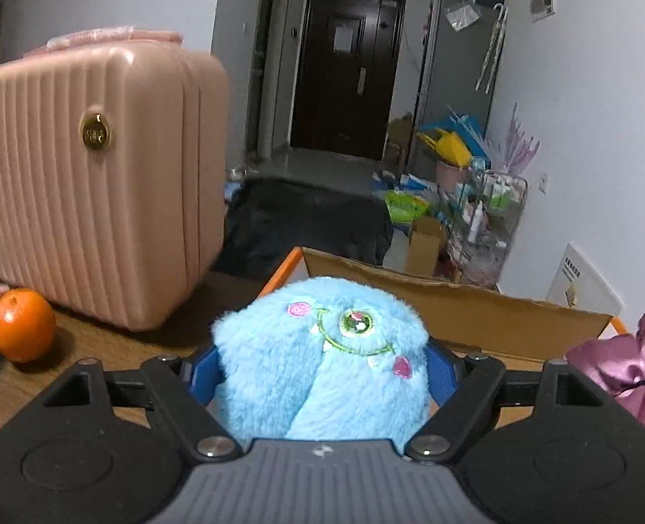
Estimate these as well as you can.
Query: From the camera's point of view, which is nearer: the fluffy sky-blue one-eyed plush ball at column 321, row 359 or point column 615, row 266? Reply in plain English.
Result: The nearer one is the fluffy sky-blue one-eyed plush ball at column 321, row 359.
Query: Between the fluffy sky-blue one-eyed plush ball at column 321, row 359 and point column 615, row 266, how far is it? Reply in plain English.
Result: Looks like 1.1m.
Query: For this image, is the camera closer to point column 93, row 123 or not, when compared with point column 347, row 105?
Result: yes
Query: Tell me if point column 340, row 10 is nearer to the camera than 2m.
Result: no
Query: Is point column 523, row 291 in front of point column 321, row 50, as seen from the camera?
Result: yes
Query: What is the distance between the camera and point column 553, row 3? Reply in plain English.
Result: The camera is 1.2m from point column 553, row 3.
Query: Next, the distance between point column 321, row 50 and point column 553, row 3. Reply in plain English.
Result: It comes to 3.2m.
